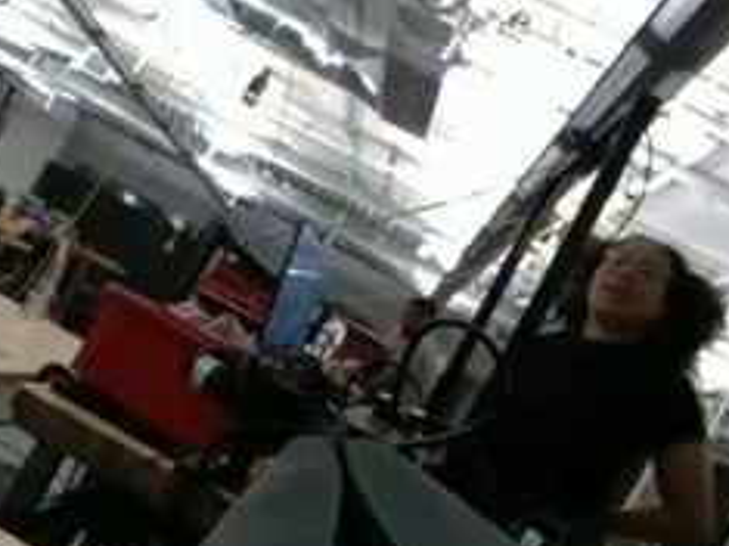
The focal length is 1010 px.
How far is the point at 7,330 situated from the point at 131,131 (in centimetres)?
335.0

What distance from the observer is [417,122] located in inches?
223.18

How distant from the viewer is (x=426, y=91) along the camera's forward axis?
5.66m

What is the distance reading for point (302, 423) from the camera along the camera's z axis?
1.97 m

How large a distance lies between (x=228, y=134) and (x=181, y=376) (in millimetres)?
3807

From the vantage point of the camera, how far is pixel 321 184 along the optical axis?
18.828 feet

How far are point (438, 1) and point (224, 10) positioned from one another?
4.469 feet

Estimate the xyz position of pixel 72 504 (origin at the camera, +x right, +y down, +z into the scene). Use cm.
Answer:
(-64.1, 50.6, 212.7)

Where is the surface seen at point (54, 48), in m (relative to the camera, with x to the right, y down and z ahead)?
(-1.764, -1.272, 5.580)

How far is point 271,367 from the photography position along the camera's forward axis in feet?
6.15

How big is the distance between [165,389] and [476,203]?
3.88 metres

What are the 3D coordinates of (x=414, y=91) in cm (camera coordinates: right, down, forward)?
(25.3, -99.6, 566.0)

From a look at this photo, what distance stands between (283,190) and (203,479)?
13.087 ft

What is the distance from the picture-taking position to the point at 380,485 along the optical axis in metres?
0.09

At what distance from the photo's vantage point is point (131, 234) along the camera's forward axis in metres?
5.34

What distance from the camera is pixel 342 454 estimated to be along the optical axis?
0.325 feet

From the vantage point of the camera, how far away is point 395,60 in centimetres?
558.1
